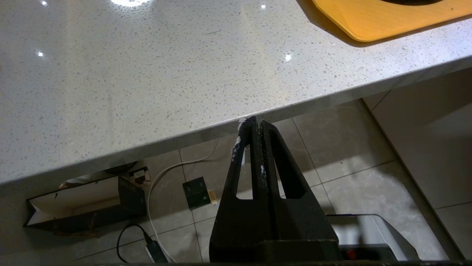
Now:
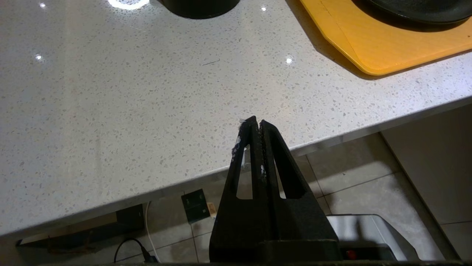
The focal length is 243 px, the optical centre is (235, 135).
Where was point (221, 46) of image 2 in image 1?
[222, 18]
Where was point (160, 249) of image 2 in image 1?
[162, 235]
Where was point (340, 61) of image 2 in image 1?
[332, 31]
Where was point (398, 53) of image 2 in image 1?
[386, 23]
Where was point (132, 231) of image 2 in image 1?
[135, 217]
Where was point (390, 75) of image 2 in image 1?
[378, 43]
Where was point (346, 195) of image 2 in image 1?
[344, 183]
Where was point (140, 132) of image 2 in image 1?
[148, 91]
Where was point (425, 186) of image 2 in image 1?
[420, 172]
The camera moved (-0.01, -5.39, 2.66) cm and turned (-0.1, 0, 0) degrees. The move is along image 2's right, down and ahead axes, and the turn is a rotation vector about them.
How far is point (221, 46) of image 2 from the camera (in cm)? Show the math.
In image 1: (222, 18)
Lens distortion: small
Corrected for the turn = (222, 18) rotated by (0.1, 0, 0) degrees = (222, 17)
Parallax in y = 17 − 46 = -29 px
Pixels from centre = 17 − 135 = -118 px
Depth = (focal length × move down − pixels from centre × move ahead) / parallax = (243 × (-5.39) − (-118) × 2.66) / (-29) = (-1309.77 − (-313.88)) / (-29) = -995.89 / (-29) = 34.3 cm
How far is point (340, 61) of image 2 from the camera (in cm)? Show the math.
In image 1: (332, 31)
Lens distortion: small
Corrected for the turn = (332, 31) rotated by (0.1, 0, 0) degrees = (332, 30)
Parallax in y = 30 − 61 = -31 px
Pixels from centre = 30 − 135 = -105 px
Depth = (focal length × move down − pixels from centre × move ahead) / parallax = (243 × (-5.39) − (-105) × 2.66) / (-31) = (-1309.77 − (-279.3)) / (-31) = -1030.47 / (-31) = 33.2 cm
